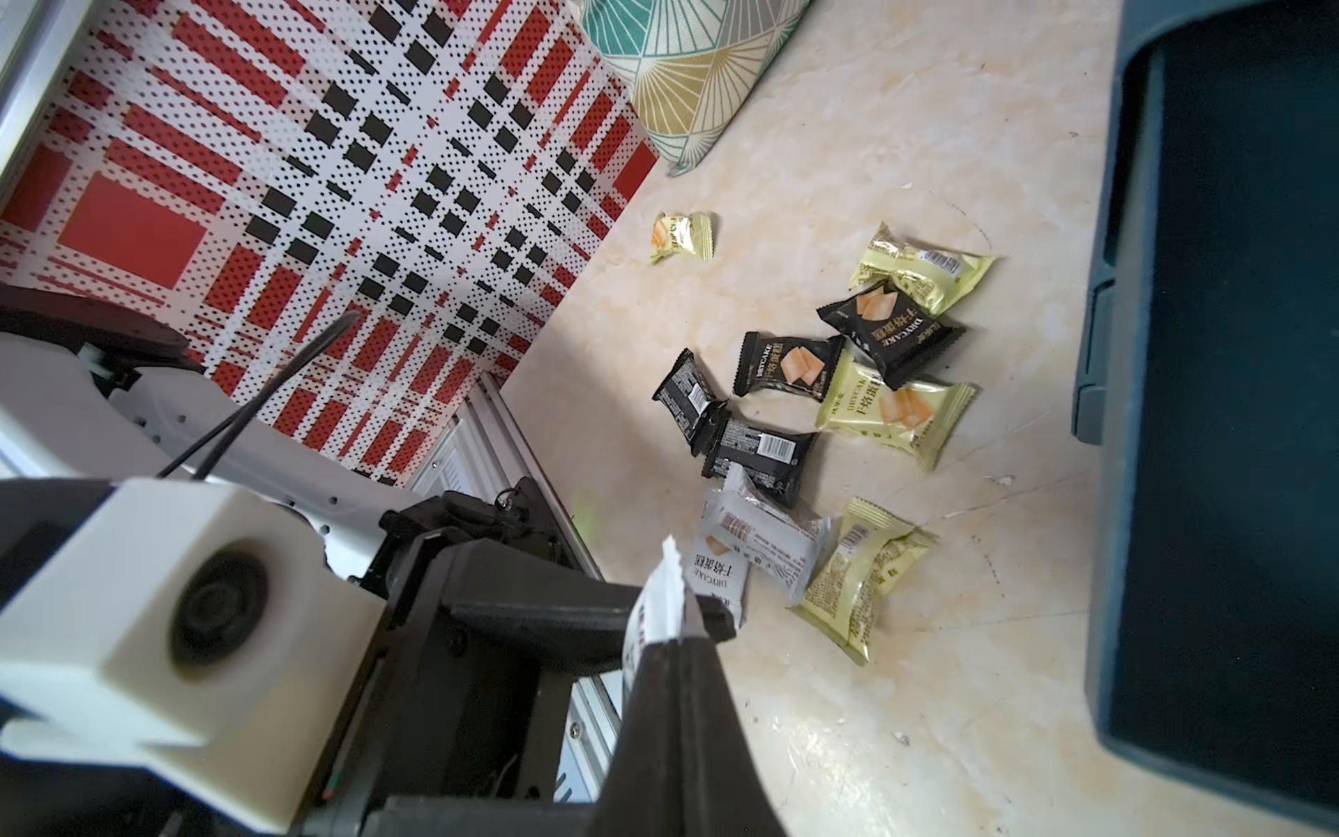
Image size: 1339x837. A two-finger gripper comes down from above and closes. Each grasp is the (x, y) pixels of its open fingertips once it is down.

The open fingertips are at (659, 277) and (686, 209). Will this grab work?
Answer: Yes

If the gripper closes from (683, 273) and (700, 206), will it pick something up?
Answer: Yes

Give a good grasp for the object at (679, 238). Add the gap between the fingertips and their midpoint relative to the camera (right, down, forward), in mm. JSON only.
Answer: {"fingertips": [[666, 276], [689, 208]], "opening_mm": 76, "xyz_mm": [6, -166, 486]}

